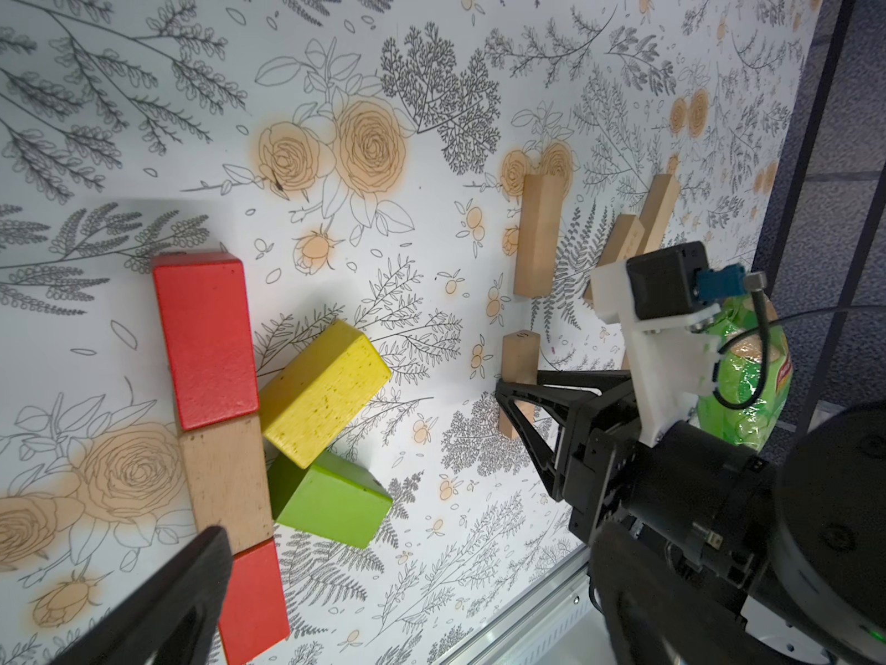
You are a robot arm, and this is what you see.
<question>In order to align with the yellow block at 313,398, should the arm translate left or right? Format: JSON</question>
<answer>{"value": "left"}</answer>
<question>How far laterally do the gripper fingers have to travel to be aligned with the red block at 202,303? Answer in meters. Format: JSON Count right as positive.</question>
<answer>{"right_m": -0.072}</answer>
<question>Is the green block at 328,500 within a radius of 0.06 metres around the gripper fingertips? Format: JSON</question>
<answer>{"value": false}</answer>
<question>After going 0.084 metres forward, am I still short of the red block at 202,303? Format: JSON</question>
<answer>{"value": false}</answer>
